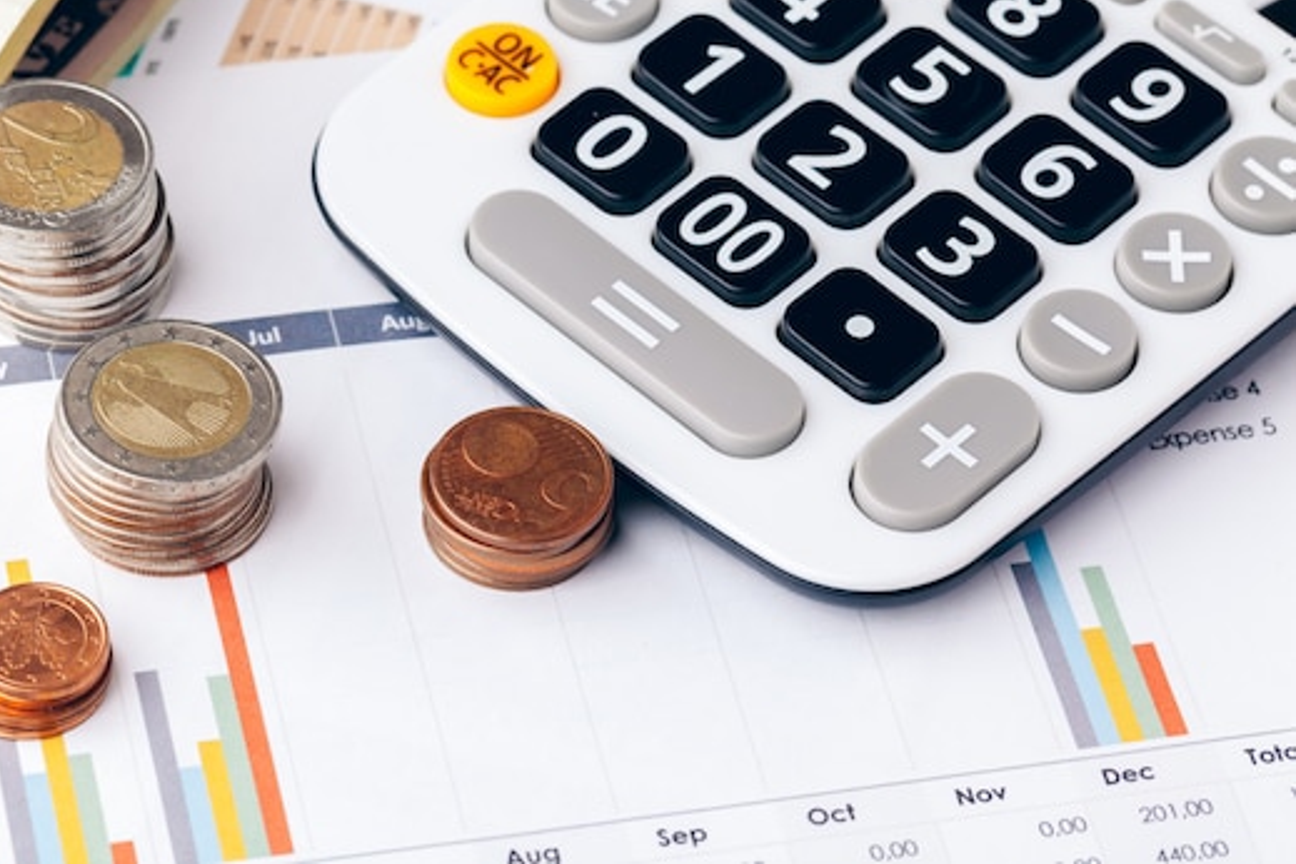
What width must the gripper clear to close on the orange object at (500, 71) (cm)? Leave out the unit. 1.3
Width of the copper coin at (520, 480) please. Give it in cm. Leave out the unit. 2.1
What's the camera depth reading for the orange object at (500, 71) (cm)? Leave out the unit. 45.6
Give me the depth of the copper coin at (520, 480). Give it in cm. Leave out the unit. 42.6
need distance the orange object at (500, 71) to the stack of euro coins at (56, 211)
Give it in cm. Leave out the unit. 5.8
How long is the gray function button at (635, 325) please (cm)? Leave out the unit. 4.5
